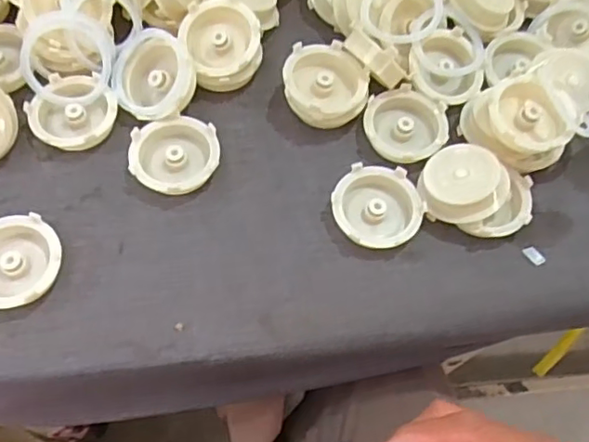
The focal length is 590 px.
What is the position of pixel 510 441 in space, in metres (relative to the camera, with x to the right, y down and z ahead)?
(0.092, 0.094, 0.252)

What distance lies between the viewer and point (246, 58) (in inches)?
16.29

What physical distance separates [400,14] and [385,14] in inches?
0.81

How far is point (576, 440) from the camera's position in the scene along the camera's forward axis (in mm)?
1024

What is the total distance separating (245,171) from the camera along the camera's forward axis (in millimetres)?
402

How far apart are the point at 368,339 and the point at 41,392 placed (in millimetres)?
197

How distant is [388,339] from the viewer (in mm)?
366

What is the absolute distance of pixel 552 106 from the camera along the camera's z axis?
0.395m

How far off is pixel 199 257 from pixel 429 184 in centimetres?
15.8

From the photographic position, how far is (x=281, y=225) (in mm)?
389

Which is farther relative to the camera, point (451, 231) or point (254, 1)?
point (254, 1)

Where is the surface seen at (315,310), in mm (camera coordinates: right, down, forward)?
(13, 55, 364)

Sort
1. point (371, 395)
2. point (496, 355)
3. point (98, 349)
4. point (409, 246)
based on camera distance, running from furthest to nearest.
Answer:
point (496, 355) > point (371, 395) > point (409, 246) > point (98, 349)

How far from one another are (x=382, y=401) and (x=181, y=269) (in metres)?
0.177

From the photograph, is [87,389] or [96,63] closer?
[87,389]

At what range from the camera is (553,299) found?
0.377 metres

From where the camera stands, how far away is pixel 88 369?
344 mm

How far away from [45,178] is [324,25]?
0.240 meters

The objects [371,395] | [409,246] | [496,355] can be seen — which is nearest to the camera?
[409,246]

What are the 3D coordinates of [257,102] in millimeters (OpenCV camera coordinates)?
(-27, -87, 433)

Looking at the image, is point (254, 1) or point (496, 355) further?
point (496, 355)

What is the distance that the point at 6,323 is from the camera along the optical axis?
1.155ft

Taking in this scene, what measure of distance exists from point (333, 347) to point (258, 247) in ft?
0.260
